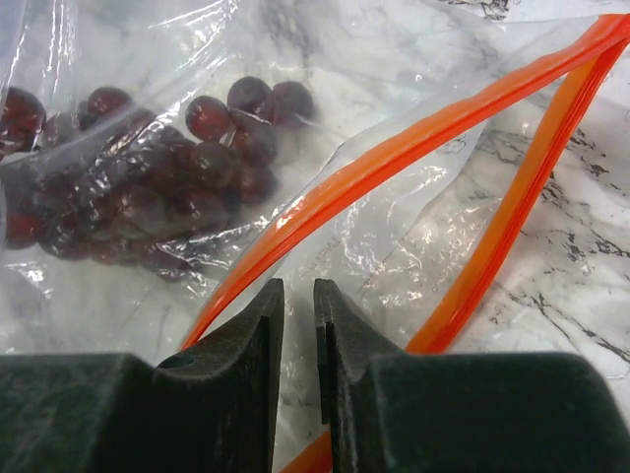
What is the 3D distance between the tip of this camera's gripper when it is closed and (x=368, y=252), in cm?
3.0

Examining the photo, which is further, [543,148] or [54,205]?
[54,205]

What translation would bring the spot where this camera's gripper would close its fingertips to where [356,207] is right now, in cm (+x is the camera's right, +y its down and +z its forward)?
(2.3, -3.1, 1.1)

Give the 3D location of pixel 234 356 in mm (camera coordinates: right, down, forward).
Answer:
(-16, 23, 76)

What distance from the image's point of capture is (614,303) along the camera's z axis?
0.366 feet

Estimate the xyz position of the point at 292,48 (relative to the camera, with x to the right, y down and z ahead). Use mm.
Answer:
(-13, -102, 208)

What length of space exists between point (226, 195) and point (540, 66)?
13.0 centimetres

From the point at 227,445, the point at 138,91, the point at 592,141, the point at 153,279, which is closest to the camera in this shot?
the point at 227,445

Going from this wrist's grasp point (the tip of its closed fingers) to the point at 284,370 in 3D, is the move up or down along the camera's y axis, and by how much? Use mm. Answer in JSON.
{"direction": "down", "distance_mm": 33}

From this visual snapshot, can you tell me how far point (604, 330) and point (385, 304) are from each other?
0.066m

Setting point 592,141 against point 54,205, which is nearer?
point 592,141

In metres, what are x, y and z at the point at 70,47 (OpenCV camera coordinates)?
(-0.217, -0.167, 0.337)

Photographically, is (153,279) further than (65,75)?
No

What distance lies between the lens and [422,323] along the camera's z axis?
134 millimetres

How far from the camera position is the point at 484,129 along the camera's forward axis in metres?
0.146

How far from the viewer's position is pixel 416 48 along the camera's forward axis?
0.562ft

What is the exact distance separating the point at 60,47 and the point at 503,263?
404mm

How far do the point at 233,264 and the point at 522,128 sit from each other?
127 millimetres

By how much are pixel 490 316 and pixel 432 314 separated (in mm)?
18

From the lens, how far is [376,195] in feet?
0.516

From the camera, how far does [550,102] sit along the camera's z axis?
13.7 centimetres

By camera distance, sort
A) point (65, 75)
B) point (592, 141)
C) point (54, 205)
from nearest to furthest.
point (592, 141), point (54, 205), point (65, 75)

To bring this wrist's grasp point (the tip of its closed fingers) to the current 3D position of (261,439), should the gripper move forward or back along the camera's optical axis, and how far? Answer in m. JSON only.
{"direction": "back", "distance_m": 0.062}

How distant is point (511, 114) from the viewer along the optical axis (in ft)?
0.468

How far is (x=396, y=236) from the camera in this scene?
0.487 ft

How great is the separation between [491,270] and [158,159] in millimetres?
136

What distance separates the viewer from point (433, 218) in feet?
0.472
